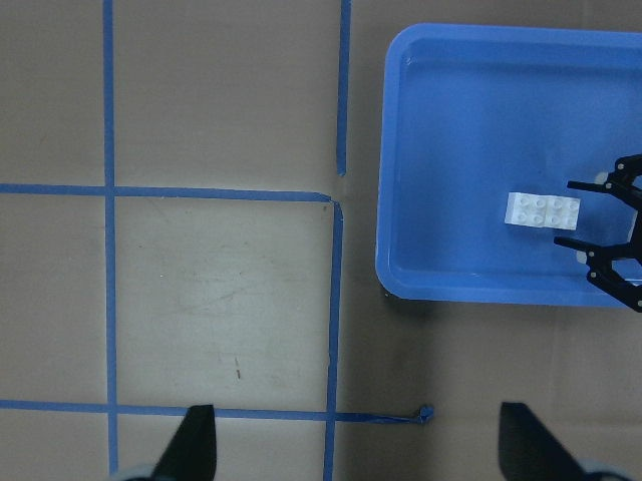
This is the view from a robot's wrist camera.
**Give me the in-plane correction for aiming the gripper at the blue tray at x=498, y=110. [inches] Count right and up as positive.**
(+6.5, +6.2)

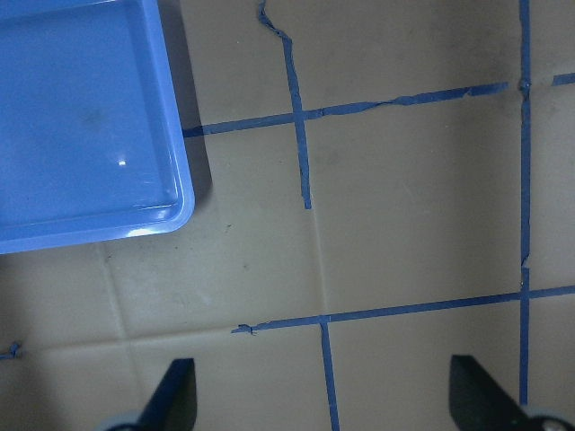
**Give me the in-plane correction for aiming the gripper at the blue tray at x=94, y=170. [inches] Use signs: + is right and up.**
(-9.0, +3.2)

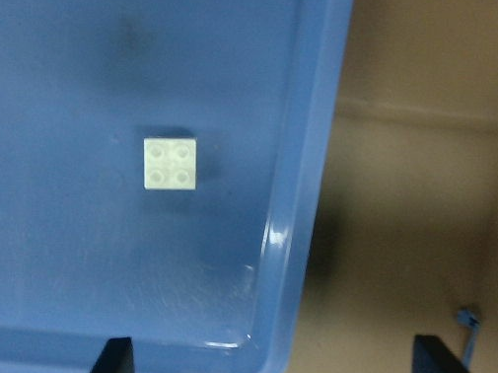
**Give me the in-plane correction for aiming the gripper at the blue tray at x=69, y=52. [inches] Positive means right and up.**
(-5.1, +5.0)

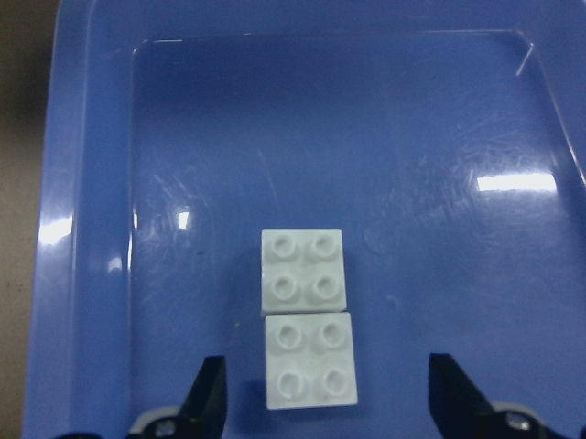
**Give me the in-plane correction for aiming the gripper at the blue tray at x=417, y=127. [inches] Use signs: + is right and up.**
(+1.9, +3.9)

